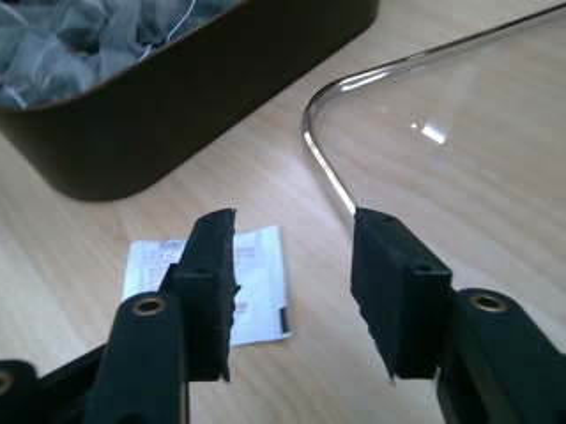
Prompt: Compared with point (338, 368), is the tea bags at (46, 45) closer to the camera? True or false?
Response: false

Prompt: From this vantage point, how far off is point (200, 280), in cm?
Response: 7.1 centimeters

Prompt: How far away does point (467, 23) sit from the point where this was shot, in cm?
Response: 25.7 centimeters

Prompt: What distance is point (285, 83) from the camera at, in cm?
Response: 22.5 centimeters

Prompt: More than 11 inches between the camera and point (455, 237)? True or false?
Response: false

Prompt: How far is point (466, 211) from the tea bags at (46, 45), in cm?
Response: 20.8 centimeters

